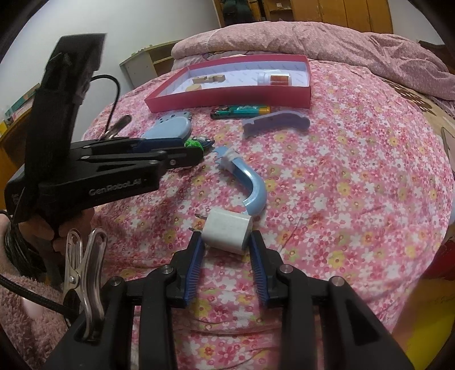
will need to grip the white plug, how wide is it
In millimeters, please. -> 29mm
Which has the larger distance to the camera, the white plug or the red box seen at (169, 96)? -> The red box
